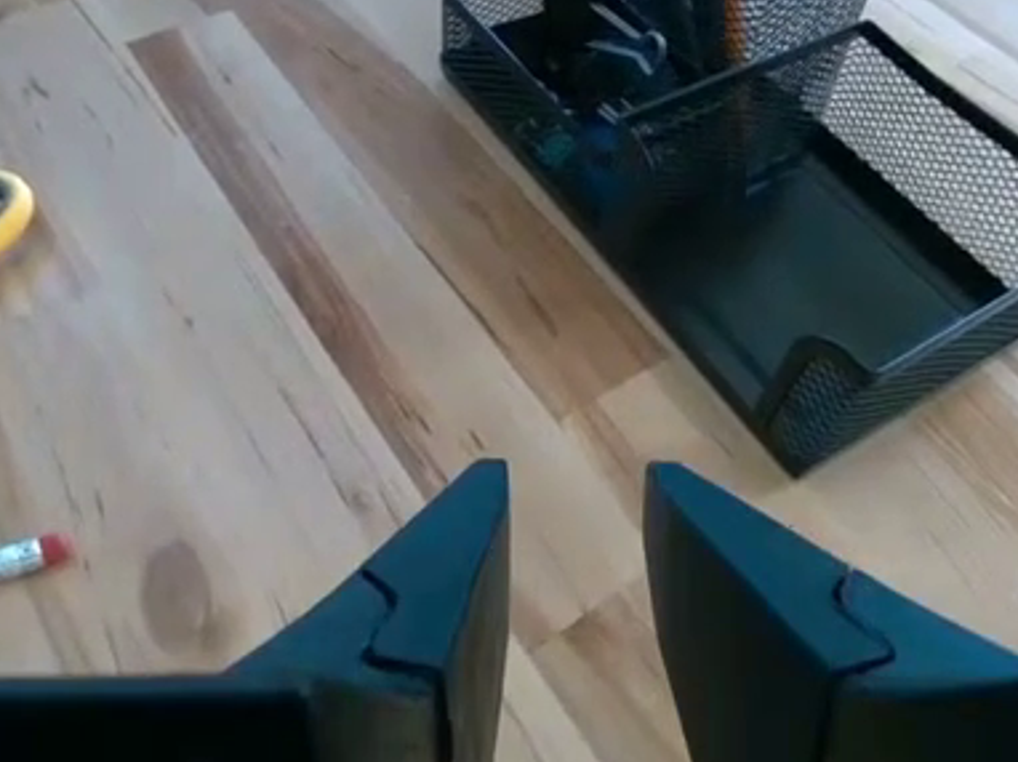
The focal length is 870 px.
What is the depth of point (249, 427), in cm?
24.2
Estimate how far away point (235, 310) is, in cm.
26.5
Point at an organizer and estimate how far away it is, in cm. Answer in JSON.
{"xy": [843, 230], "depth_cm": 29.4}
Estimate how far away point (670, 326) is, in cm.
26.7
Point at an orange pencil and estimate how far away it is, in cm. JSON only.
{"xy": [25, 558], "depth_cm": 21.3}
